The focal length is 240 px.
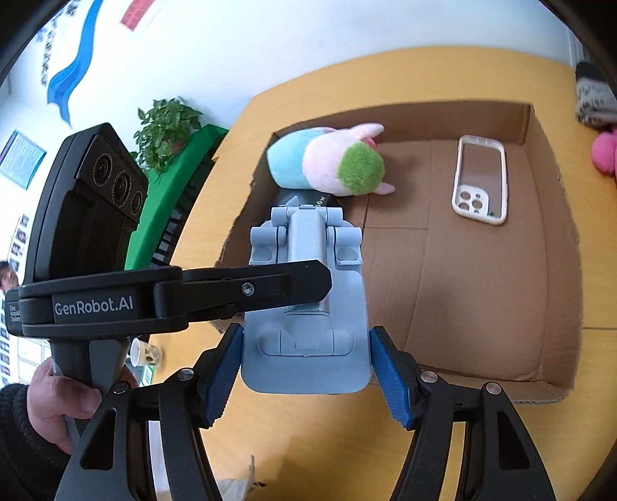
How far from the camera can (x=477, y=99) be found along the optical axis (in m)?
0.203

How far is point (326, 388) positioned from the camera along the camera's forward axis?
0.337 feet

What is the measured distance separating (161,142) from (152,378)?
0.981 m

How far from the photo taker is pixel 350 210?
0.345 metres

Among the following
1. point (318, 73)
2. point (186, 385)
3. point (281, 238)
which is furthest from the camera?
point (318, 73)

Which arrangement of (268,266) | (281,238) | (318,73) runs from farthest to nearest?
(318,73) → (281,238) → (268,266)

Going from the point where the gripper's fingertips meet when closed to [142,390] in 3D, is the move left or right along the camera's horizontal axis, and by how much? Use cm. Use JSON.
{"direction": "left", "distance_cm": 6.5}

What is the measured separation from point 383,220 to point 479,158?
186 millimetres

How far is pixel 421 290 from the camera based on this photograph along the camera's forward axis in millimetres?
254

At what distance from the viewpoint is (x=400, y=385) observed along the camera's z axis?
7.3 cm

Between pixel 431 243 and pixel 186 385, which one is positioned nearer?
pixel 186 385

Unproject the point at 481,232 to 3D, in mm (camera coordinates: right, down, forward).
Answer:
(213, -37, 233)

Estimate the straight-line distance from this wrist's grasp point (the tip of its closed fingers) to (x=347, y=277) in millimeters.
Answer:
35

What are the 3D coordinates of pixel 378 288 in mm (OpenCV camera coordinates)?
(87, 31, 283)

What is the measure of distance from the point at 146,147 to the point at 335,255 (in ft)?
4.047

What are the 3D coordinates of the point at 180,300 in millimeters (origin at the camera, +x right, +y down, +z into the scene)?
(-42, 12, 70)

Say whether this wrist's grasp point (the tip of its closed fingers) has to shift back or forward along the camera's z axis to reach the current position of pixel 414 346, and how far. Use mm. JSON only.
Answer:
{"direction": "forward", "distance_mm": 106}

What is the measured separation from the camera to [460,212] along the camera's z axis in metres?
0.250

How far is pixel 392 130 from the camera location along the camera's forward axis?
0.325 meters

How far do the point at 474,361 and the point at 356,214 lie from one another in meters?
0.252

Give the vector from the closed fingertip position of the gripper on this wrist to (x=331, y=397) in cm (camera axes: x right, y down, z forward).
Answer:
(2.8, 13.1, 13.2)

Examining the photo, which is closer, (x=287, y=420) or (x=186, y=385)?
(x=186, y=385)

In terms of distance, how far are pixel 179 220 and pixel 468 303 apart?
1.235m

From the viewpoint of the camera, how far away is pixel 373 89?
44.8 cm

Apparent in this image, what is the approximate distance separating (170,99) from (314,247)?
1260mm

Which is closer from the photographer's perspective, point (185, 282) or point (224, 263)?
point (185, 282)

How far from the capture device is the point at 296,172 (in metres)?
0.326
